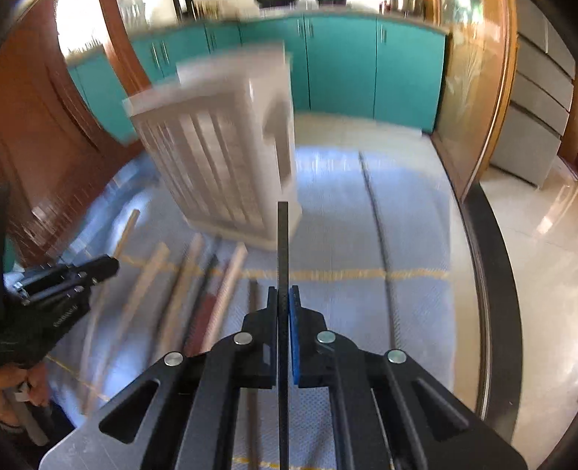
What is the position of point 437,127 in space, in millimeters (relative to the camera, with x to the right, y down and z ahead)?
(978, -705, 1148)

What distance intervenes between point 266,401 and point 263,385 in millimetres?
96

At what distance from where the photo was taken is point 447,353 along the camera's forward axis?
13.3 cm

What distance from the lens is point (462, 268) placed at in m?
0.649

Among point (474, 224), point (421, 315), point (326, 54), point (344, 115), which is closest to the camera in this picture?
point (421, 315)

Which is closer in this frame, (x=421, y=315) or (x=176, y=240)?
(x=421, y=315)

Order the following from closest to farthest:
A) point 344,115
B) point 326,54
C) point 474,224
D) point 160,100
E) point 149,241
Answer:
point 160,100 < point 149,241 < point 474,224 < point 326,54 < point 344,115

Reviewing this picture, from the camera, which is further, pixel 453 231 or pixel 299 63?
pixel 299 63

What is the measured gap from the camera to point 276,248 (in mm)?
220

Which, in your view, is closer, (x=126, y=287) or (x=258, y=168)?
(x=258, y=168)

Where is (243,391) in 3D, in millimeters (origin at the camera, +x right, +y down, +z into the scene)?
(-33, 115, 136)

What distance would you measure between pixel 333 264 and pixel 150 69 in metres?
0.977

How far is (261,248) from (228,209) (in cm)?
5.0

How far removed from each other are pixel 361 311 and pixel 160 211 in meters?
0.271

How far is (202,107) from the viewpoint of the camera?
0.122 meters

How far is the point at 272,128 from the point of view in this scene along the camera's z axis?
0.148 meters

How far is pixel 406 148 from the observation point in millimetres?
1149

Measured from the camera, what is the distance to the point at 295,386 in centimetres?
13.7

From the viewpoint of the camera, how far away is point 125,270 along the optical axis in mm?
215

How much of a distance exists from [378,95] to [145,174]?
1.406m

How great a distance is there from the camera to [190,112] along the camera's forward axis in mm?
128

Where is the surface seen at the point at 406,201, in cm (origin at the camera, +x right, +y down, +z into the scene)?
(13.8, -3.9, 24.1)

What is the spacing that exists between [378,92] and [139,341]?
156.5cm
